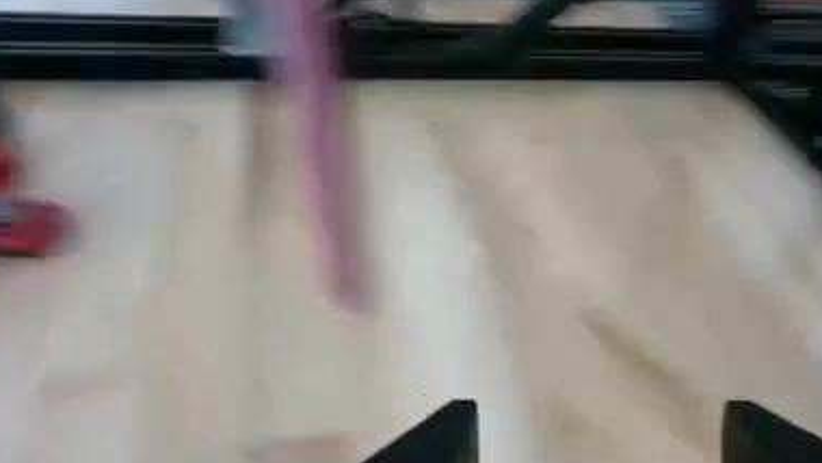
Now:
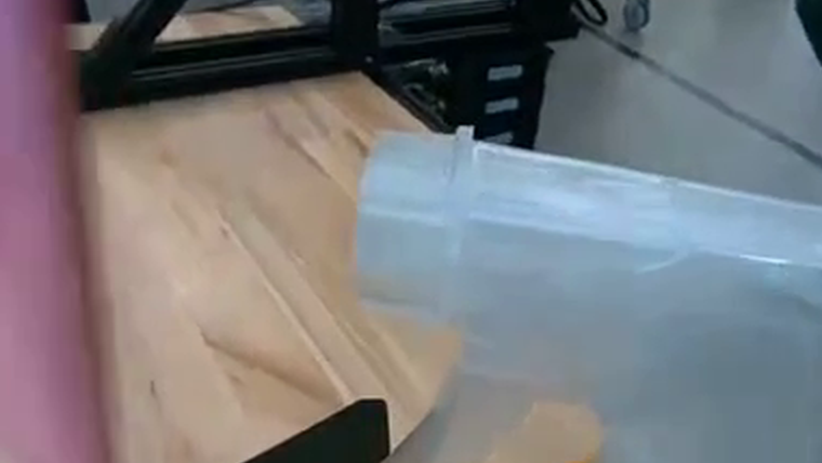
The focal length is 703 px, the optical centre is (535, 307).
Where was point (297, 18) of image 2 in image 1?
[673, 18]
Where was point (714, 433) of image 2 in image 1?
out of view
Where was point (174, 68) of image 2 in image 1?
[563, 51]
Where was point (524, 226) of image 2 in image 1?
out of view
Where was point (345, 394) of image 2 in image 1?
[706, 402]
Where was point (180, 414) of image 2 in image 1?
[562, 378]
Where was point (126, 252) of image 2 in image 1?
[516, 214]
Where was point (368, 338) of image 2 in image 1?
[729, 352]
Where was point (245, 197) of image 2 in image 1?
[617, 186]
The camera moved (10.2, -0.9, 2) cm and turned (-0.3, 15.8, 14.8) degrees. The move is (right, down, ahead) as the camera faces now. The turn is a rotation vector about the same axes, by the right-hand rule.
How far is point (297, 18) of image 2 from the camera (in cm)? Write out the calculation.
In image 1: (673, 18)
Lens distortion: small
With the camera's turn undone = (673, 18) rotated by (0.3, -15.8, -14.8) degrees = (401, 13)
Parallax in x = 401 - 297 = 104 px
Pixels from centre = 401 - 535 = -134 px
Depth = (focal length * move right - pixels from centre * move ahead) / parallax = (703 * 10.2 - (-134) * 2) / 104 = (7170.6 - (-268)) / 104 = 7438.6 / 104 = 71.5 cm
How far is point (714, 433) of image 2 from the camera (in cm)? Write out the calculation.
In image 1: out of view, so can't triangulate
Estimated depth ~ 7.8 cm
